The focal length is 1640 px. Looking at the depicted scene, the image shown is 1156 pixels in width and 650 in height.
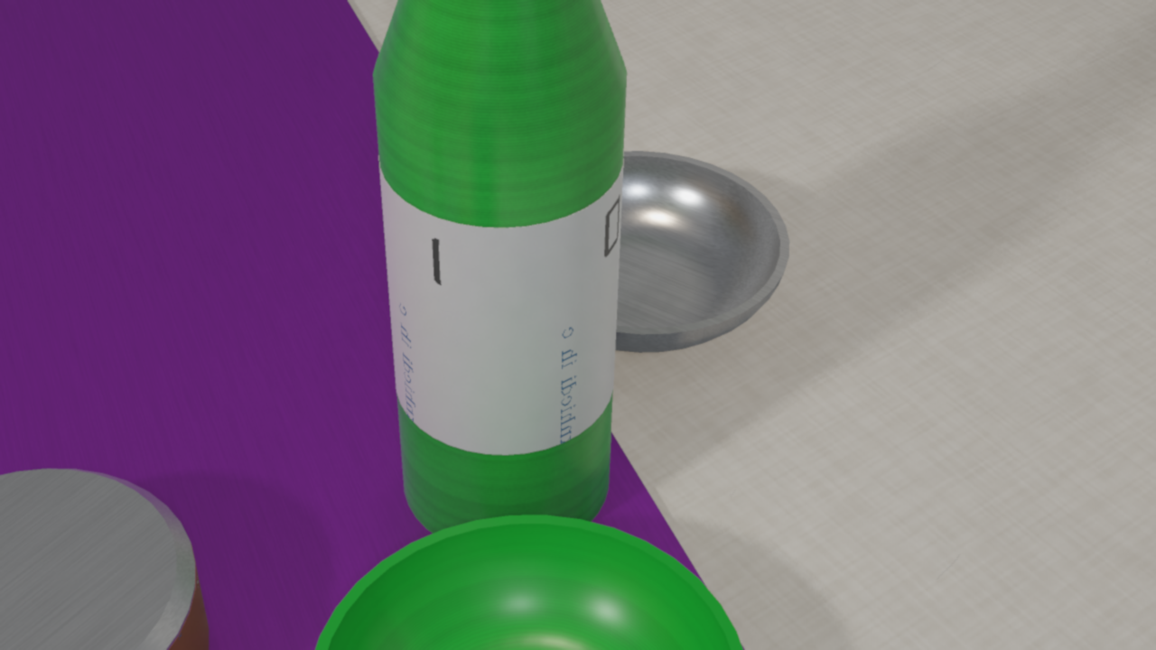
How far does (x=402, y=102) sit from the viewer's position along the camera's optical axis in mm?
371

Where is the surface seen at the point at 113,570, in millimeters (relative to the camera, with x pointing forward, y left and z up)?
(404, 115, -60)

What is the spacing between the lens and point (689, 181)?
1.834ft

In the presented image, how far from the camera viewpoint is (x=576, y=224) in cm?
38.8

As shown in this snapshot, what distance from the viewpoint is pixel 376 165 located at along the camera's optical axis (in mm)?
594

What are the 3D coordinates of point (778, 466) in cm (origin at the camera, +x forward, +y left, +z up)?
(48.8, -6.0, -4.2)

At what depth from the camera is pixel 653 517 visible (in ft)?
1.535

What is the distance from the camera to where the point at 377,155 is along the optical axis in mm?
599

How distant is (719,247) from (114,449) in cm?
20.6

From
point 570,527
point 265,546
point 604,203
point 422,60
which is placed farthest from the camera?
point 265,546

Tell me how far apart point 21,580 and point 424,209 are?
136 mm

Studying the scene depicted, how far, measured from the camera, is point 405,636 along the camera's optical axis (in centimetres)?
41.8

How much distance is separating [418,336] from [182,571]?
8.2 cm

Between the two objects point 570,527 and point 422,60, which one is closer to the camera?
point 422,60

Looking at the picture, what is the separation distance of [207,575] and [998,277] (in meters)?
0.280

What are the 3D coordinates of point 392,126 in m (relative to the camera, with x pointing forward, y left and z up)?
(0.377, 0.043, 0.046)

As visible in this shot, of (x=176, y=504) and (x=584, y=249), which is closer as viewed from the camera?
(x=584, y=249)

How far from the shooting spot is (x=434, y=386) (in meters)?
0.421

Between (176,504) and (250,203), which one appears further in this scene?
(250,203)

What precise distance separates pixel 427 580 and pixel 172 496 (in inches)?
3.62

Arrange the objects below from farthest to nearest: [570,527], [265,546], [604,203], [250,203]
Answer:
[250,203]
[265,546]
[570,527]
[604,203]

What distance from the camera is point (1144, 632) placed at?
1.455 feet

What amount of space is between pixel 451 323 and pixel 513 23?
0.270 ft
